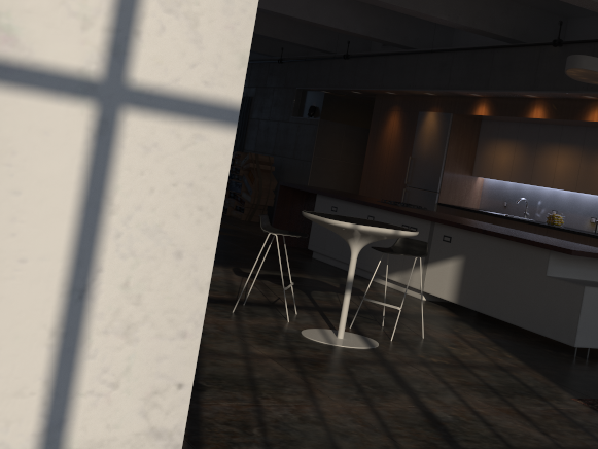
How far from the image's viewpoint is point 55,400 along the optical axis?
1437 millimetres

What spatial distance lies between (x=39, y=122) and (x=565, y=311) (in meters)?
7.37

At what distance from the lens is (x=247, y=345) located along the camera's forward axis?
6541 millimetres

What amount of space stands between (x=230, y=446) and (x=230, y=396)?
0.84 metres

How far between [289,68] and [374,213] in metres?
7.74

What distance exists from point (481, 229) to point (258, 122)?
11.0 metres

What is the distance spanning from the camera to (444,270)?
995 cm

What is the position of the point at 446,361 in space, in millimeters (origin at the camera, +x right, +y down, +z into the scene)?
(1136, 1061, 7002)

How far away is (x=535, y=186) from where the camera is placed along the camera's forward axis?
515 inches

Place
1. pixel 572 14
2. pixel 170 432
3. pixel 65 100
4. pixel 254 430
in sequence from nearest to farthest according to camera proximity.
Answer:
pixel 65 100 → pixel 170 432 → pixel 254 430 → pixel 572 14

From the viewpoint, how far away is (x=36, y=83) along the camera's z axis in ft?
4.47

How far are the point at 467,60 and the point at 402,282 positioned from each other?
3.90m

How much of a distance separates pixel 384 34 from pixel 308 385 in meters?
9.89

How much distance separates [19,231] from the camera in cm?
138

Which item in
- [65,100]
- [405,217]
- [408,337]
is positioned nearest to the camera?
[65,100]

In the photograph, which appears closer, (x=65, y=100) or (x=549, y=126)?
(x=65, y=100)

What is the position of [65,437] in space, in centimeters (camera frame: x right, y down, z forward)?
(-35, 32, 145)

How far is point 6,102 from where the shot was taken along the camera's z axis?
135 cm

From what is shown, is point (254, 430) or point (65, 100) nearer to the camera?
point (65, 100)

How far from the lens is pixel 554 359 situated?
25.6 feet

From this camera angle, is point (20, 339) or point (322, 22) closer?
point (20, 339)

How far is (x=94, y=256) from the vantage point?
1431 mm

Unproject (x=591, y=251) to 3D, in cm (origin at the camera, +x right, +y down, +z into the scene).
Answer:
(269, 26, 818)
